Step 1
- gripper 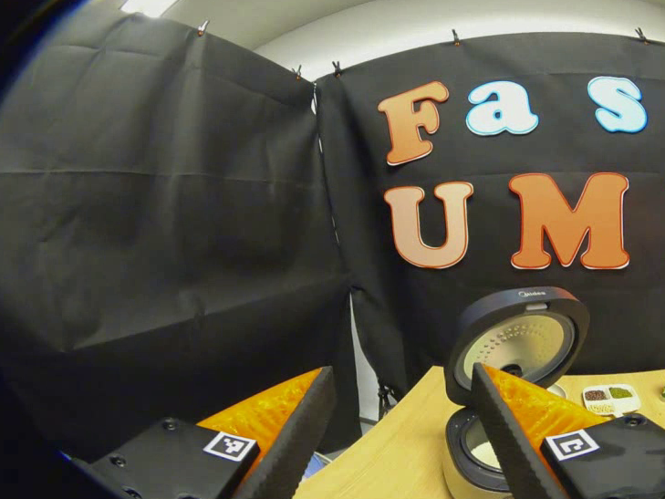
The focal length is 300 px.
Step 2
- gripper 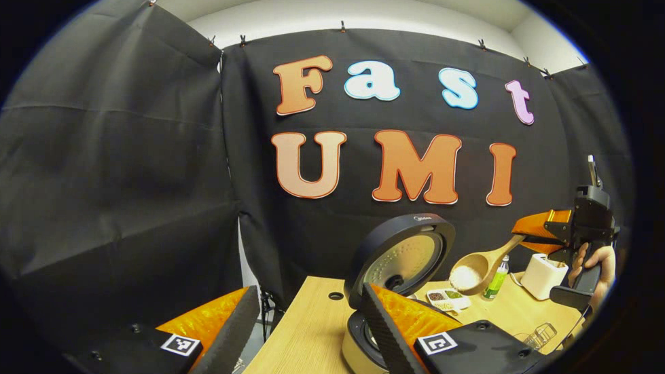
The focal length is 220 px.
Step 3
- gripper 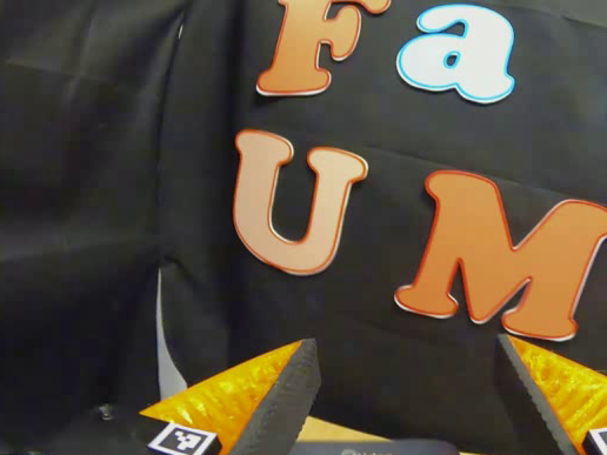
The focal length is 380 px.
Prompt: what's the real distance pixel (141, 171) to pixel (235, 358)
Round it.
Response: 61 cm.

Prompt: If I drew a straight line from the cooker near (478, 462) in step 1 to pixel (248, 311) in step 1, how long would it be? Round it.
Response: 69 cm.

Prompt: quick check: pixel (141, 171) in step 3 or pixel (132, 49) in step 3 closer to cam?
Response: Pixel (132, 49) in step 3.

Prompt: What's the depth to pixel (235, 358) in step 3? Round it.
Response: 101 cm.

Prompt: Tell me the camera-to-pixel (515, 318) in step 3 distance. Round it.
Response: 59 cm.

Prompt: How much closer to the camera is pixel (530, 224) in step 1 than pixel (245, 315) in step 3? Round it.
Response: 24 cm.

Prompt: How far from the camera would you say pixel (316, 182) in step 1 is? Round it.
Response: 114 cm.

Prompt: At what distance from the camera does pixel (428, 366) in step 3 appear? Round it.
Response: 67 cm.

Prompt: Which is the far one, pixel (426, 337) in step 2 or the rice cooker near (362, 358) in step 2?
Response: The rice cooker near (362, 358) in step 2.

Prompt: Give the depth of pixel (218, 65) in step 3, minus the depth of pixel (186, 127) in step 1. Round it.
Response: 17 cm.

